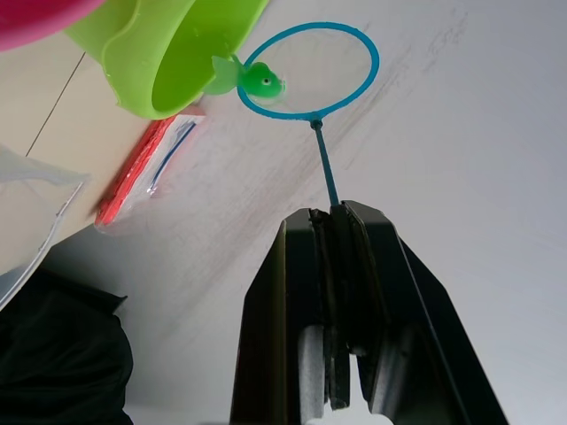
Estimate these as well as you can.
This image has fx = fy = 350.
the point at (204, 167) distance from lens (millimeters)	676
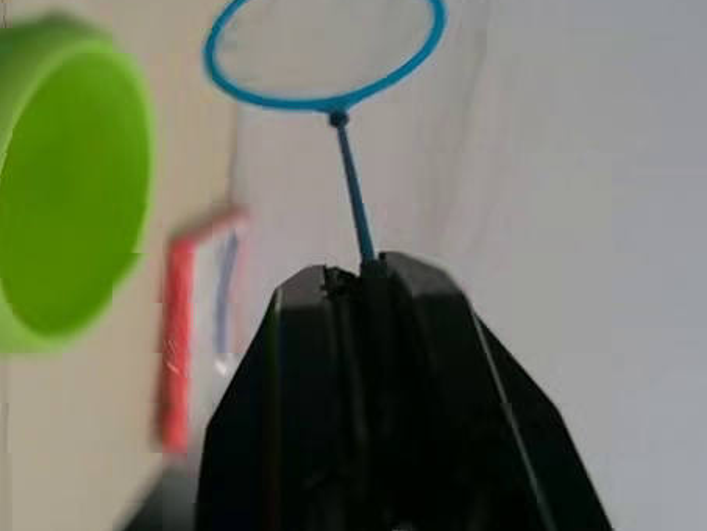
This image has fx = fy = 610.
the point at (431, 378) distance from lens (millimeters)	66
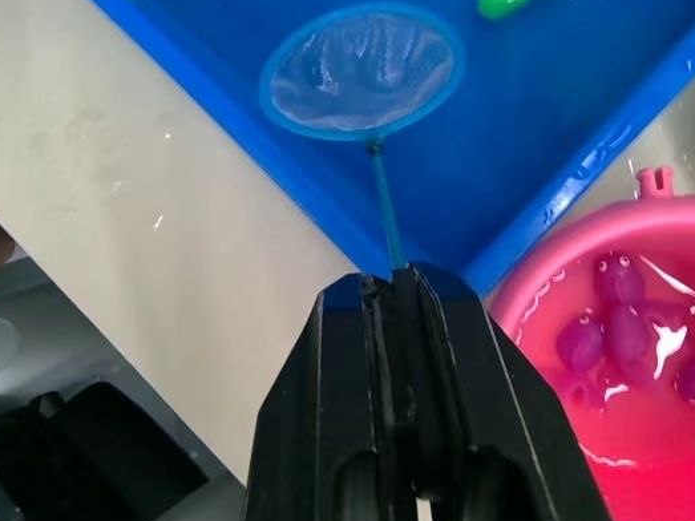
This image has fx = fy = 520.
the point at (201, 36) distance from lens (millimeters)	261
